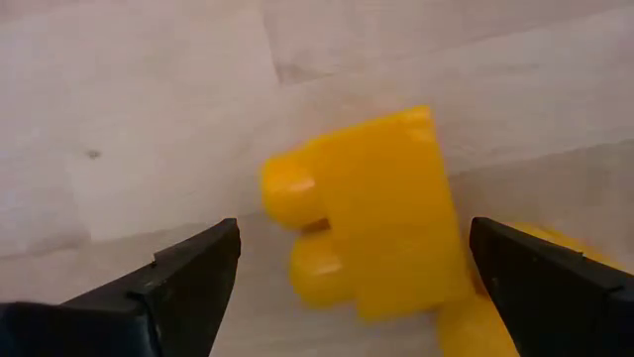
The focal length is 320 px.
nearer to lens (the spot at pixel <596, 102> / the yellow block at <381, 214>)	The yellow block at <381, 214>.
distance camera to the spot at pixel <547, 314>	0.072 m.
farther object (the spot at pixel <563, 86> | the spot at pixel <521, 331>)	The spot at pixel <563, 86>.
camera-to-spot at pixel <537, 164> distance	0.124 m.
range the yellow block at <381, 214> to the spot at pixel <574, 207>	0.088 m.
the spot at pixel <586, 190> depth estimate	0.126 m.
